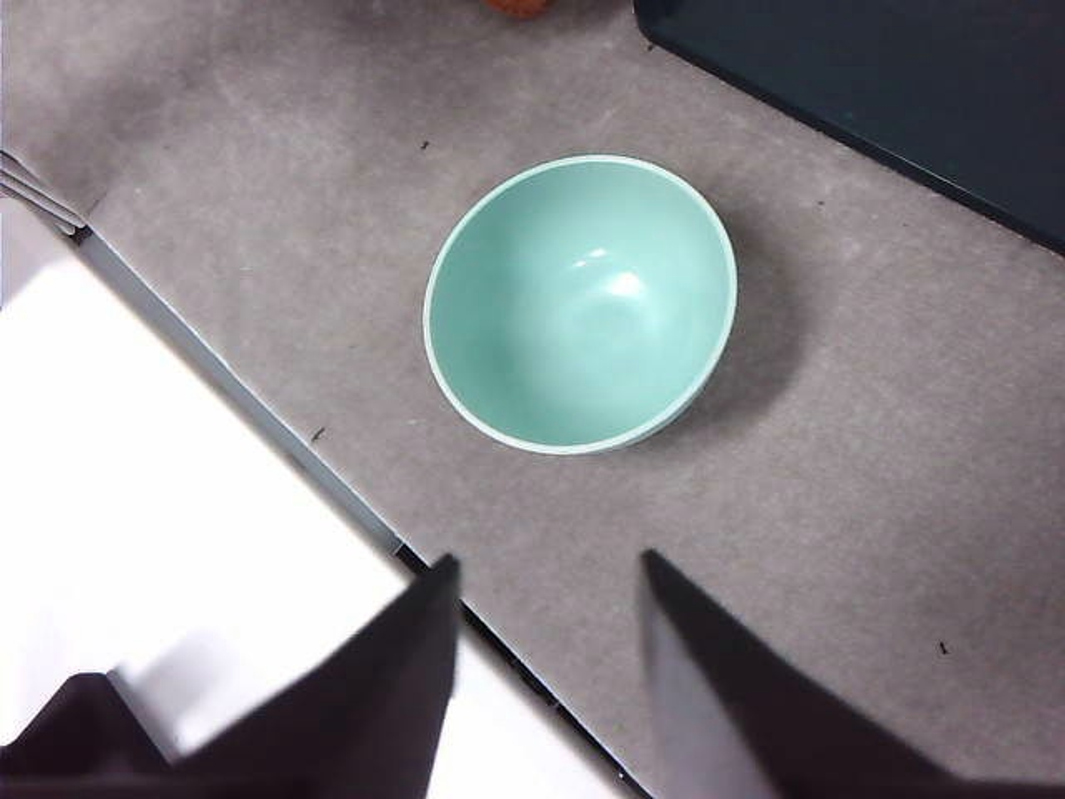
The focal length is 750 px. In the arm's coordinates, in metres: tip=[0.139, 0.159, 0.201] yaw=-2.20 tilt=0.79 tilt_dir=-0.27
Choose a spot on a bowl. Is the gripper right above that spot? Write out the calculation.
Bowl: at (581, 300)
Going straight down, the gripper lands at: (699, 635)
Offset right in the picture ≈ -0.042 m
Offset up in the picture ≈ 0.143 m
Picture right, in the arm's axes = (cos(yaw), sin(yaw)) = (cos(-2.20), sin(-2.20)) = (-0.589, -0.808)
Picture up, in the arm's axes = (-sin(yaw), cos(yaw)) = (0.808, -0.589)
Move = offset right × picture right + offset up × picture up = -0.042 × (-0.589, -0.808) + 0.143 × (0.808, -0.589) = (0.140, -0.050) m
New position = tip + move = (0.139, 0.159) + (0.140, -0.050) = (0.279, 0.109) m
Length of the move = √(0.140² + (-0.050)²) = 0.149 m
Lined up (within 0.02 m)? 0.149 ≥ 0.02, so no
